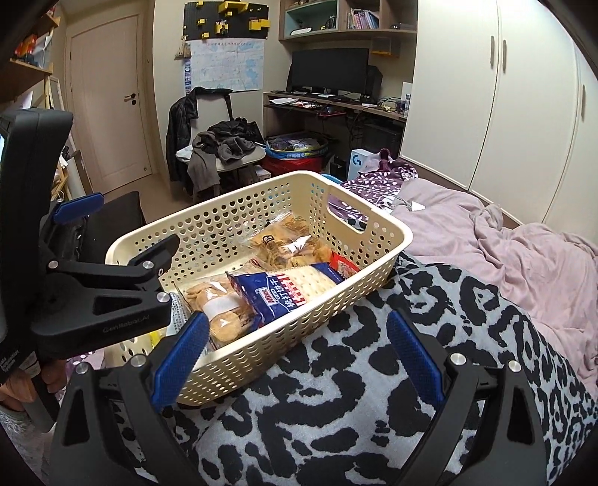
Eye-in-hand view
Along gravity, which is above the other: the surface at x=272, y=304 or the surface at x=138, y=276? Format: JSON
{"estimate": "surface at x=138, y=276"}

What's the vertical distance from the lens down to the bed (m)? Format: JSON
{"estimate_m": 0.177}

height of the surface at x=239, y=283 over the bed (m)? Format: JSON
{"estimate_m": 0.040}

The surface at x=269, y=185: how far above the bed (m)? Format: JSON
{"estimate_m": 0.036}

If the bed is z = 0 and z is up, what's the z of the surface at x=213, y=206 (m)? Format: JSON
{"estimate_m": 0.031}

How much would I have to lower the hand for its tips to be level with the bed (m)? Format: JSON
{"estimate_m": 0.064}

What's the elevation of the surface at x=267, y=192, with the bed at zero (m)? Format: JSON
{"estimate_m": 0.027}

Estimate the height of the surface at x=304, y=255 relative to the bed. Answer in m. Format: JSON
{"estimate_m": 0.000}

